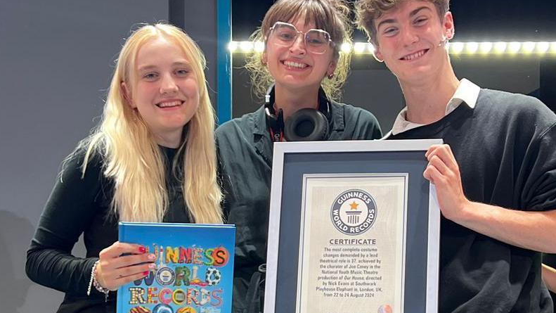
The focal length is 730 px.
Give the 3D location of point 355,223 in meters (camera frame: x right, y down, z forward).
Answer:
(0.19, 0.16, 1.75)

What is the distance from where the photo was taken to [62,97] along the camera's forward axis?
3.30m

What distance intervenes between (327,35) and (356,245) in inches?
30.4

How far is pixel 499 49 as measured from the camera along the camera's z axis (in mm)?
3311

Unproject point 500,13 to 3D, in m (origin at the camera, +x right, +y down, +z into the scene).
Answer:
(1.01, -0.65, 3.31)

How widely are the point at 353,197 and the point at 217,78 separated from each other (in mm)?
1672

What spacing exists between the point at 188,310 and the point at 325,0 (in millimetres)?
1075

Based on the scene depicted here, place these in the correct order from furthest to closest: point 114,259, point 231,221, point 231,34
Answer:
point 231,34 > point 231,221 > point 114,259

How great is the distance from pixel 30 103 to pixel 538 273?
7.82ft

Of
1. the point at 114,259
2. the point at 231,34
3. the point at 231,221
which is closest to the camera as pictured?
the point at 114,259

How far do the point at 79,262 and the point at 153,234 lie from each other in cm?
27

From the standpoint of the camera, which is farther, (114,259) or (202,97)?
(202,97)

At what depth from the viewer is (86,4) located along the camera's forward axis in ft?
10.9

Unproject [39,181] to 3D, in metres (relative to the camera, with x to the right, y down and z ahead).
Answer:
(-1.09, 0.11, 3.33)

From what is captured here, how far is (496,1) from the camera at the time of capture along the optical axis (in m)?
3.30

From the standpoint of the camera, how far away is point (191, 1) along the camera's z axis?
3.38m

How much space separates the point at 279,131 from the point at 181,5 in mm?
1396

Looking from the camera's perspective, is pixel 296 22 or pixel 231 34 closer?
pixel 296 22

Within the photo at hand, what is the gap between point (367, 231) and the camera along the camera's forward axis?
1.74 meters

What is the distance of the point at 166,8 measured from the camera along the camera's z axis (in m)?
3.29

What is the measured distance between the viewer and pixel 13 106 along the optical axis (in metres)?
3.32

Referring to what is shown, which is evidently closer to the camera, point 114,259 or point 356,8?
point 114,259

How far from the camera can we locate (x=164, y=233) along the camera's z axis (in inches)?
67.7
